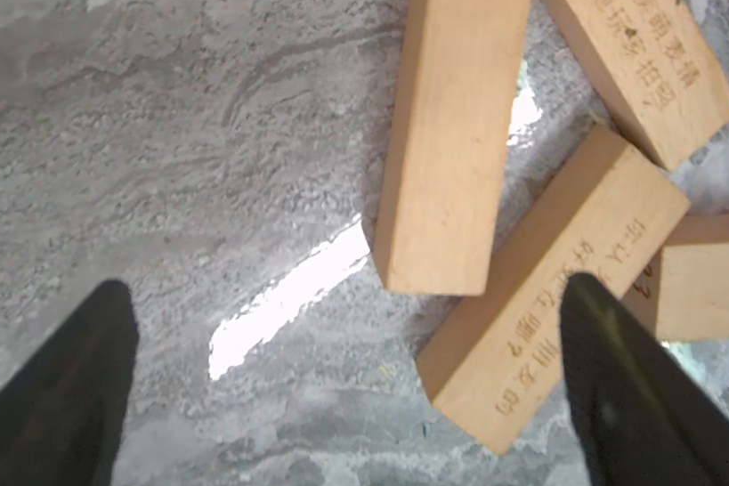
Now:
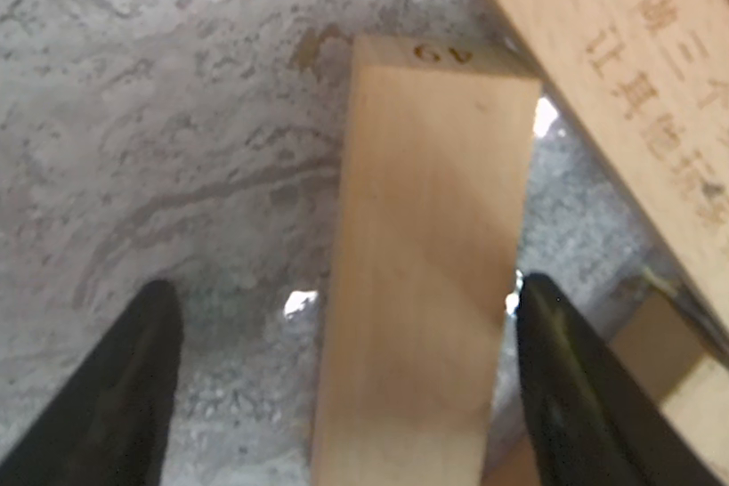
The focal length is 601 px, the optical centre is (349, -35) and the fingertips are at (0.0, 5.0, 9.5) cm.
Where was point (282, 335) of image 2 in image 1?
[359, 150]
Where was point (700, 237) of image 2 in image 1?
[624, 62]
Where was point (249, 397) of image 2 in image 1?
[334, 197]
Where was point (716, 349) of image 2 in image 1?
[634, 141]
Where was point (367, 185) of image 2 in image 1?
[434, 20]
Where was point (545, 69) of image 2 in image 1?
out of view
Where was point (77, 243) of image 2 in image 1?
[230, 77]
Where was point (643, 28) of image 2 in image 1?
out of view
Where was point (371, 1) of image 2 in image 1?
out of view
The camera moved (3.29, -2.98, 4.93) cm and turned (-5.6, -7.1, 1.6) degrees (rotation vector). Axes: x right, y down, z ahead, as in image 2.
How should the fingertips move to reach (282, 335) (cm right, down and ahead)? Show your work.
In image 1: (359, 150)
Lens distortion: small
With the camera's turn undone = (359, 150) rotated by (5.6, 7.1, -1.6) degrees = (437, 87)
Disparity in y = 87 - 335 = -248 px
Pixels from centre = 87 - (-35) = 122 px
Depth = (focal length * move down - pixels from centre * move ahead) / disparity = (601 * (-2.98) - 122 * 4.93) / (-248) = (-1790.98 - 601.46) / (-248) = -2392.44 / (-248) = 9.6 cm
Right of the camera ~ -1.1 cm
Down from the camera ~ 5.6 cm
From the fingertips = (right, down, depth) - fingertips = (-1.1, 5.6, 9.6) - (0.0, 5.0, 9.5) = (-1.1, 0.6, 0.1) cm
Between the fingers? yes
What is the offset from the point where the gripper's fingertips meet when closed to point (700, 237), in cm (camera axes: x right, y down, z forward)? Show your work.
In image 1: (624, 62)
Lens distortion: small
With the camera's turn undone = (624, 62) rotated by (5.6, 7.1, -1.6) degrees = (718, -2)
Disparity in y = -2 - 237 = -239 px
Pixels from centre = -2 - (-35) = 33 px
Depth = (focal length * move down - pixels from centre * move ahead) / disparity = (601 * (-2.98) - 33 * 4.93) / (-239) = (-1790.98 - 162.69) / (-239) = -1953.67 / (-239) = 8.2 cm
Right of the camera ~ 4.8 cm
Down from the camera ~ 3.5 cm
From the fingertips = (right, down, depth) - fingertips = (4.8, 3.5, 8.2) - (0.0, 5.0, 9.5) = (4.8, -1.5, -1.3) cm
Between the fingers? no
